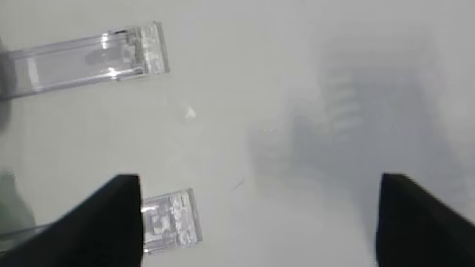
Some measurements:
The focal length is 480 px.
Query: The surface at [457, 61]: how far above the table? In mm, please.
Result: 0 millimetres
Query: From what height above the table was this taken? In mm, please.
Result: 350 millimetres
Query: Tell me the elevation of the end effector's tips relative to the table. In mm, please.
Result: 227 millimetres
